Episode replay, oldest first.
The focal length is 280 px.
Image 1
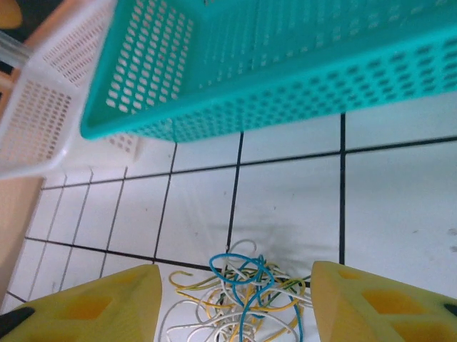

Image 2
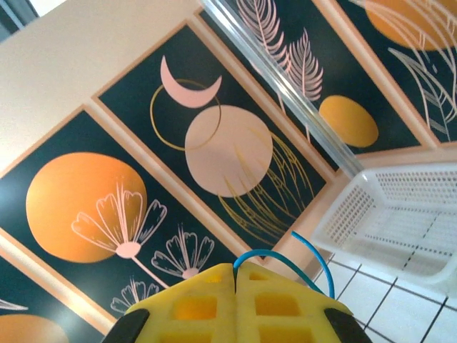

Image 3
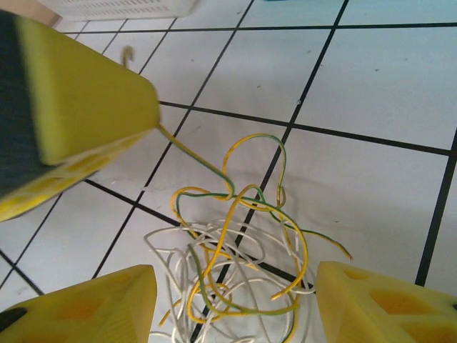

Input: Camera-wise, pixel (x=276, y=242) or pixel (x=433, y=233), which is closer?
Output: pixel (x=433, y=233)
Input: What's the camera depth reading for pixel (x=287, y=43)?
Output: about 24.8 cm
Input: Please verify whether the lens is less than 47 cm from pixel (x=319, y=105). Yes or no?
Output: yes
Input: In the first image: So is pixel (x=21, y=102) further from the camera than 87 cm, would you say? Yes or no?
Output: no
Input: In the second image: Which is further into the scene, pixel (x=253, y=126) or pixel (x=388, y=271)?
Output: pixel (x=253, y=126)
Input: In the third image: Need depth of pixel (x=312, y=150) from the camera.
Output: about 19.4 cm
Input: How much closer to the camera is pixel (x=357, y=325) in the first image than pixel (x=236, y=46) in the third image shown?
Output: 21.4 cm
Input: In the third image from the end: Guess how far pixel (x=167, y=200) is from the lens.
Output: about 32.6 cm
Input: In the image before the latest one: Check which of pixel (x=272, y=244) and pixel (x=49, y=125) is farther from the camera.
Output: pixel (x=272, y=244)
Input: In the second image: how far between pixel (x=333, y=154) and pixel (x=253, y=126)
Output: about 27.2 cm
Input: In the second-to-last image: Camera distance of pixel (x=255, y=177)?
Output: about 80.1 cm
